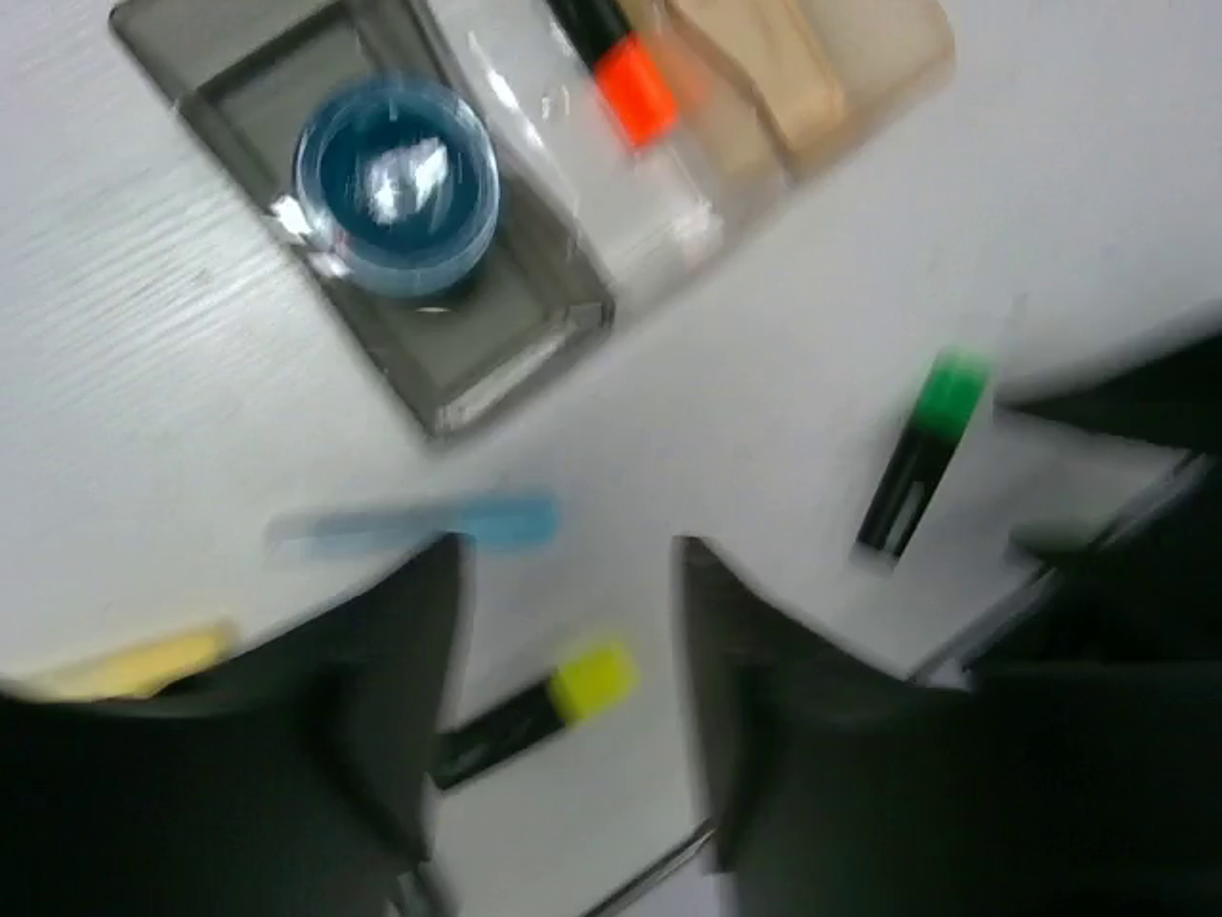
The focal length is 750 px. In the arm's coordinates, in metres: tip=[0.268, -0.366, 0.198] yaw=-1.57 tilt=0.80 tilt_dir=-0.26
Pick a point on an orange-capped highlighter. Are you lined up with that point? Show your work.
Orange-capped highlighter: pixel (600, 33)
Where the gripper would land if it went straight down: (478, 455)
Gap right in the picture ≈ 0.047 m
Gap up in the picture ≈ 0.167 m
Picture right, in the arm's axes = (cos(yaw), sin(yaw)) = (cos(-1.57), sin(-1.57)) = (0.001, -1.000)
Picture up, in the arm's axes = (-sin(yaw), cos(yaw)) = (1.000, 0.001)
Move = gap right * picture right + gap up * picture up = 0.047 * (0.001, -1.000) + 0.167 * (1.000, 0.001) = (0.167, -0.047) m
New position = tip + move = (0.268, -0.366) + (0.167, -0.047) = (0.435, -0.413) m
Length of the move = sqrt(0.167^2 + (-0.047)^2) = 0.173 m
Lined up (within 0.02 m)? 0.173 >= 0.02, so no
